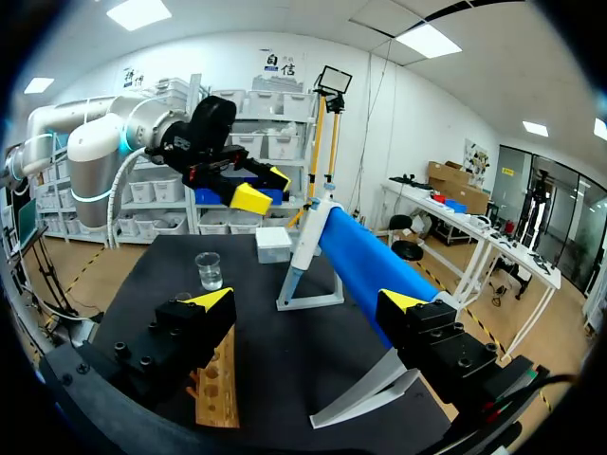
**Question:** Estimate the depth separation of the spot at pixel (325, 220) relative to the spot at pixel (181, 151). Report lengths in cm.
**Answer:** 9.7 centimeters.

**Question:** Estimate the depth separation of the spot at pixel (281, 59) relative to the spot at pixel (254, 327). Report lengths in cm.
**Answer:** 141.7 centimeters.

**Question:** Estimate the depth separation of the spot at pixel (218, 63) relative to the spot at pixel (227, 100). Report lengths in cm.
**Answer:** 142.2 centimeters.

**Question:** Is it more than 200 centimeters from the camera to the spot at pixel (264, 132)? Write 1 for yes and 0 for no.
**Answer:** 0

